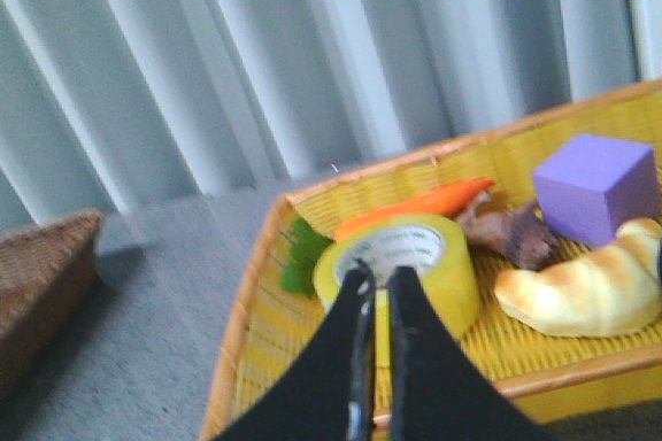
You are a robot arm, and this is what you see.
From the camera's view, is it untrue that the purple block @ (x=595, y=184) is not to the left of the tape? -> no
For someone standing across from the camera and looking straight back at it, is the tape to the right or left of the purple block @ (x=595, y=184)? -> right
